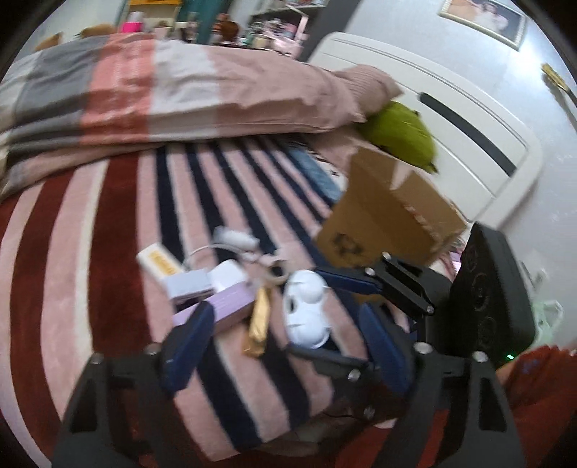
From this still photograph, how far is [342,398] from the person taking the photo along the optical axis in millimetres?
218

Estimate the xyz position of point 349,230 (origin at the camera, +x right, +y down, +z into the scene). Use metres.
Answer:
(0.090, -0.019, 0.312)

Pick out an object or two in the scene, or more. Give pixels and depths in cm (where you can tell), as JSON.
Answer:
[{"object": "purple box", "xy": [220, 309]}, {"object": "folded striped duvet", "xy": [162, 90], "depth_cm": 33.5}, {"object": "black speaker", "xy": [490, 288]}, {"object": "open cardboard box", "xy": [390, 212], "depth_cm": 23.1}, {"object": "tape ring", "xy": [268, 270]}, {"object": "yellow-labelled white stick", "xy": [158, 260], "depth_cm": 23.0}]

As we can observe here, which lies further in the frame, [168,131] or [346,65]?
[346,65]

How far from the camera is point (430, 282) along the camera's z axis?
0.532 ft

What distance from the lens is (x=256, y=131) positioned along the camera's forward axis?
50.7 cm

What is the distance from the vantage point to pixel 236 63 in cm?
44.2

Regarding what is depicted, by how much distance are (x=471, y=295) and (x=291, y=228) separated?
30.5cm

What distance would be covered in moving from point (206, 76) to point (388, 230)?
1.647ft

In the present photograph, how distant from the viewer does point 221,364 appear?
19.6 centimetres

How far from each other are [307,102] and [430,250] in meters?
0.521

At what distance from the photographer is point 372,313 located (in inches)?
3.97

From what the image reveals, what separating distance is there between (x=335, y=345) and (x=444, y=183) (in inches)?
31.91

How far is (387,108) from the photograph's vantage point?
25.90 inches

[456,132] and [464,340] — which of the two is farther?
[456,132]

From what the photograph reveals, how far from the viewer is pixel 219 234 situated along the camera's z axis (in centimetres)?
29.1

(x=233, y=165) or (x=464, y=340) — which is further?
(x=233, y=165)

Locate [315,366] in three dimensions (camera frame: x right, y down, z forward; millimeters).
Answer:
(20, 88, 141)
